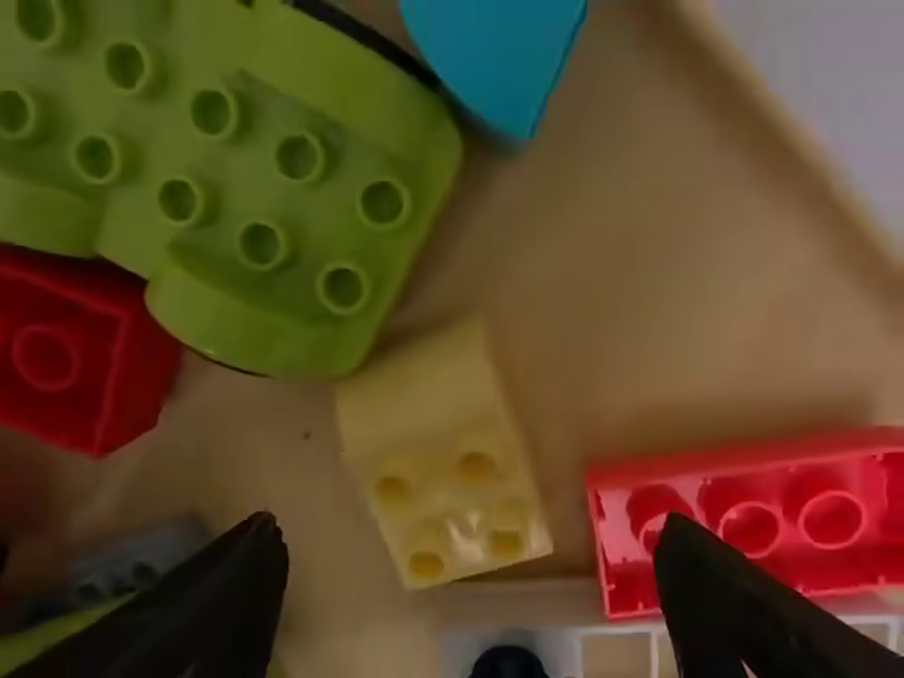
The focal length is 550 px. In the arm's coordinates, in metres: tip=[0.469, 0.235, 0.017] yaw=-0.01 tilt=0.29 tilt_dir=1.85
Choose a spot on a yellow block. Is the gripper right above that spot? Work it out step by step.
Yellow block: at (445, 459)
Where the gripper would land: (473, 501)
Offset right in the picture ≈ -0.006 m
Offset up in the picture ≈ 0.009 m
Picture right, in the arm's axes = (cos(yaw), sin(yaw)) = (cos(-0.01), sin(-0.01)) = (1.000, -0.010)
Picture up, in the arm's axes = (-sin(yaw), cos(yaw)) = (0.010, 1.000)
Move = offset right · picture right + offset up · picture up = -0.006 · (1.000, -0.010) + 0.009 · (0.010, 1.000) = (-0.006, 0.009) m
New position = tip + move = (0.469, 0.235) + (-0.006, 0.009) = (0.463, 0.244) m
Distance to move = √((-0.006)² + 0.009²) = 0.011 m
Lined up (within 0.02 m)? 0.011 < 0.02, so yes
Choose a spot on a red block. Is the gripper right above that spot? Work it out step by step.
Red block: at (749, 516)
Where the gripper would land: (473, 501)
Offset right in the picture ≈ 0.055 m
Offset up in the picture ≈ -0.003 m
Picture right, in the arm's axes = (cos(yaw), sin(yaw)) = (cos(-0.01), sin(-0.01)) = (1.000, -0.010)
Picture up, in the arm's axes = (-sin(yaw), cos(yaw)) = (0.010, 1.000)
Move = offset right · picture right + offset up · picture up = 0.055 · (1.000, -0.010) + (-0.003) · (0.010, 1.000) = (0.055, -0.004) m
New position = tip + move = (0.469, 0.235) + (0.055, -0.004) = (0.524, 0.231) m
Distance to move = √(0.055² + (-0.004)²) = 0.055 m
Lined up (within 0.02 m)? 0.055 ≥ 0.02, so no
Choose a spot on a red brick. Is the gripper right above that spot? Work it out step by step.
Red brick: at (76, 352)
Where the gripper would land: (473, 501)
Offset right in the picture ≈ -0.074 m
Offset up in the picture ≈ 0.031 m
Picture right, in the arm's axes = (cos(yaw), sin(yaw)) = (cos(-0.01), sin(-0.01)) = (1.000, -0.010)
Picture up, in the arm's axes = (-sin(yaw), cos(yaw)) = (0.010, 1.000)
Move = offset right · picture right + offset up · picture up = -0.074 · (1.000, -0.010) + 0.031 · (0.010, 1.000) = (-0.074, 0.032) m
New position = tip + move = (0.469, 0.235) + (-0.074, 0.032) = (0.395, 0.267) m
Distance to move = √((-0.074)² + 0.032²) = 0.081 m
Lined up (within 0.02 m)? 0.081 ≥ 0.02, so no
